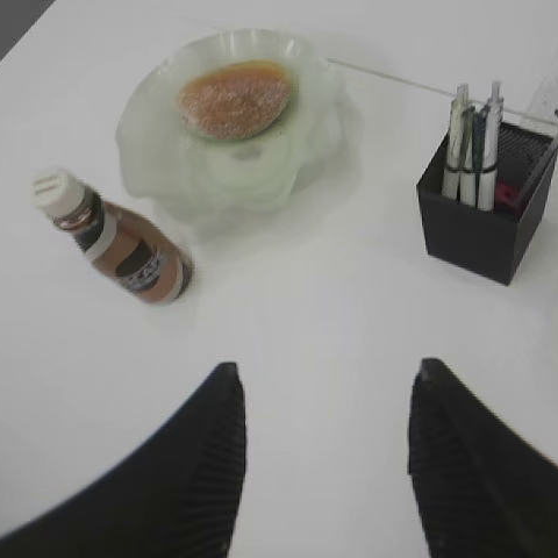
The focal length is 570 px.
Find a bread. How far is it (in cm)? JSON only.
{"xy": [230, 104], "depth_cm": 53.7}
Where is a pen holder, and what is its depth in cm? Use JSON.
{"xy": [486, 243], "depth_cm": 40.8}
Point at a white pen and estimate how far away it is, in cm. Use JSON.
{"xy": [460, 101], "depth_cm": 38.0}
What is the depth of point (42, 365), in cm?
52.8
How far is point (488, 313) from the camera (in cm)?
45.3
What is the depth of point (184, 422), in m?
0.090
